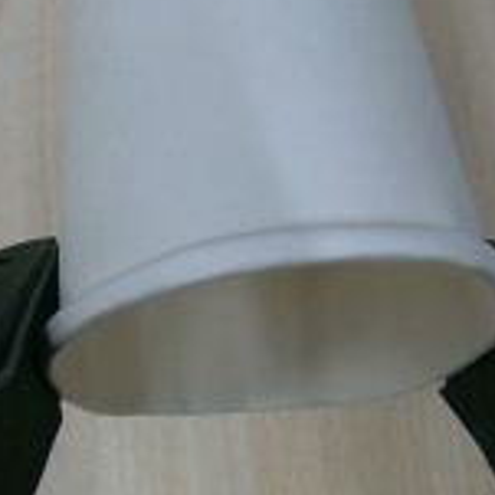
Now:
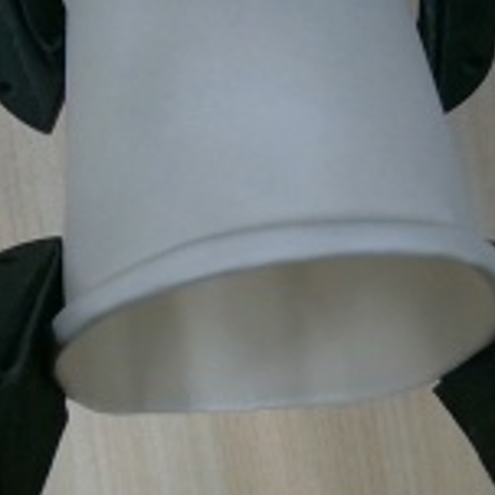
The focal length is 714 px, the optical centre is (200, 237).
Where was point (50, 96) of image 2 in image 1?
moved
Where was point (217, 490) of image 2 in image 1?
[250, 494]
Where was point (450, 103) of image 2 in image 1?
moved
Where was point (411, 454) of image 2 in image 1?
[465, 467]
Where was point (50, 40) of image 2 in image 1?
moved
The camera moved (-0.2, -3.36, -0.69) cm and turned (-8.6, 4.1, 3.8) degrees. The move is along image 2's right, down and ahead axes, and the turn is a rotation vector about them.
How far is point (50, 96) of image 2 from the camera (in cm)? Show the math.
In image 1: it moved, so can't triangulate
Depth ≈ 13.9 cm
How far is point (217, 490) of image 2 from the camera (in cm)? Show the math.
In image 1: (250, 494)
Lens distortion: small
Without the rotation = (250, 494) rotated by (8.6, -4.1, -3.8) degrees = (210, 376)
Shift in y = 376 - 490 = -114 px
Pixels from centre = 376 - 237 = 139 px
Depth = (focal length * move down - pixels from centre * move ahead) / shift = (714 * (-3.36) - 139 * (-0.69)) / (-114) = (-2399.04 - (-95.91)) / (-114) = -2303.13 / (-114) = 20.2 cm
